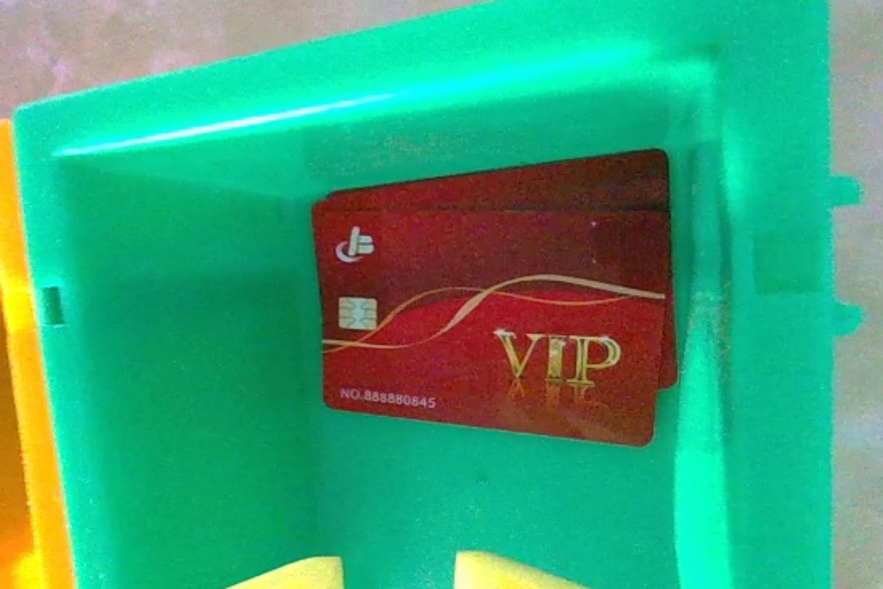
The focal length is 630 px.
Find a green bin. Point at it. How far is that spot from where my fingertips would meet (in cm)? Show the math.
Where the fingertips would meet: at (399, 584), depth: about 9.3 cm
Green bin: at (159, 355), depth: about 12.5 cm
Forward = object depth - fingertip depth = 12.5 - 9.3 = 3.2 cm
Right of the fingertips: about -4.8 cm
Down from the fingertips: about -3.3 cm
Total distance = sqrt(forward^2 + right^2 + down^2) = sqrt(3.2^2 + (-4.8)^2 + (-3.3)^2) = 6.6 cm
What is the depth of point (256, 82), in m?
0.09
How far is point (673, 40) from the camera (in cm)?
7.0
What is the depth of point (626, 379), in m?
0.14
